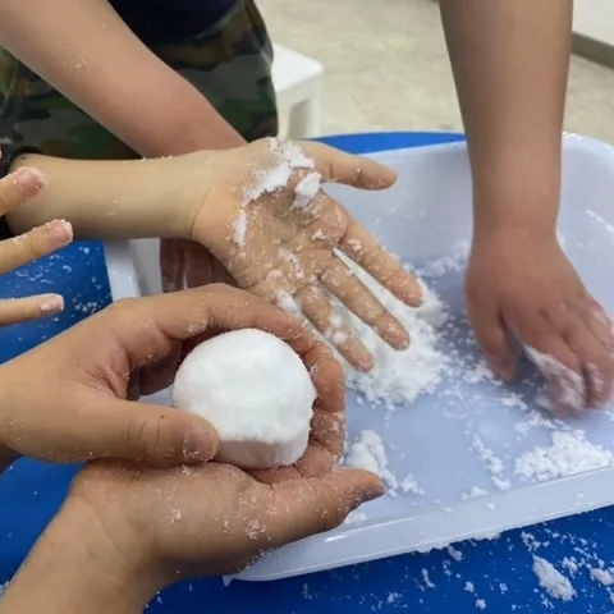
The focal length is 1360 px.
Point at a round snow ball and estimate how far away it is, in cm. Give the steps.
Position in the image: (250, 397)
Edges: (201, 344), (301, 456)
Apparent size = √((301 - 201)² + (456 - 344)²) = 150 px
Actual size ≈ 5.8 cm
Depth = focal length · actual size / apparent size = 1360 · 5.8 / 150 = 52.6 cm
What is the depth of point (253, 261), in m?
0.60
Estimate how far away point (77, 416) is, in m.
0.49
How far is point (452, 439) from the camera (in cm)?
62.5
